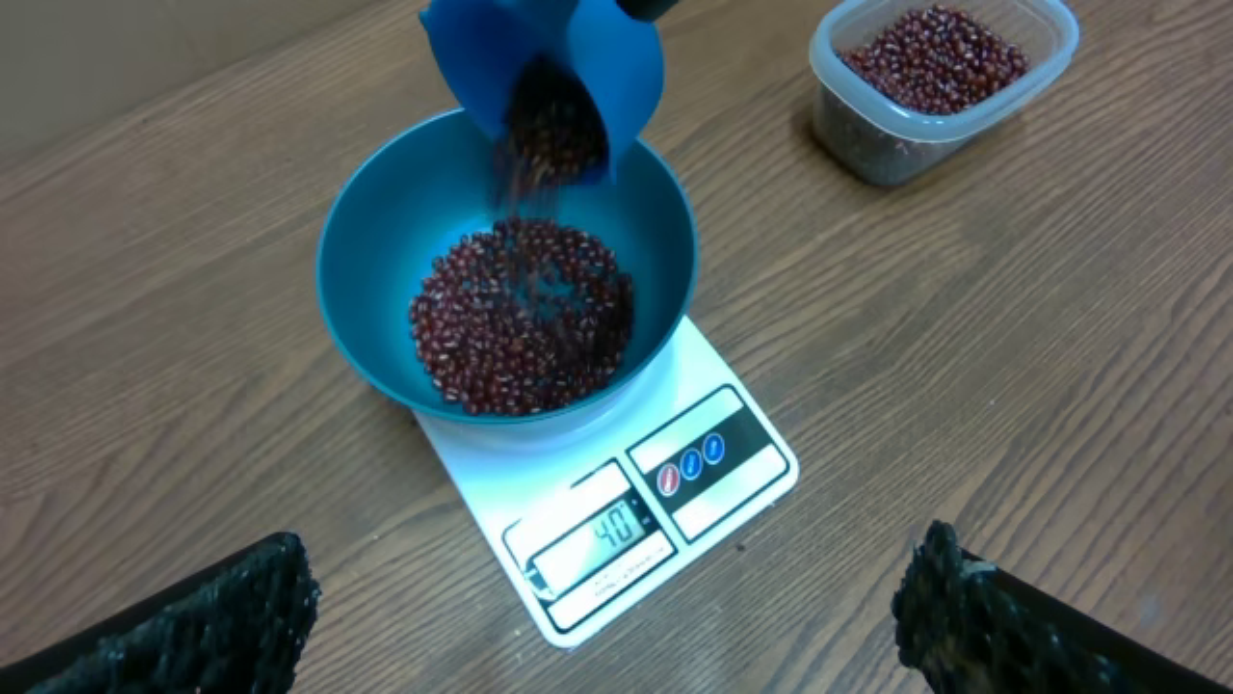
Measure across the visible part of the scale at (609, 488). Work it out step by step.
True size: about 15.1 cm
Opposite edges: (487, 536), (744, 388)
Apparent size = sqrt((744 - 487)^2 + (536 - 388)^2) = 297 px
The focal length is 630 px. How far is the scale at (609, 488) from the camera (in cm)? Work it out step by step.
Depth = focal length * true size / apparent size = 630 * 15.1 / 297 = 32.0 cm
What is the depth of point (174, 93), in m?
0.46
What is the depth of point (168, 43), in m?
0.45
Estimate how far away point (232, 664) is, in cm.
7.9
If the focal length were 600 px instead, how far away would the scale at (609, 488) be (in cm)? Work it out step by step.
Depth = focal length * true size / apparent size = 600 * 15.1 / 297 = 30.5 cm
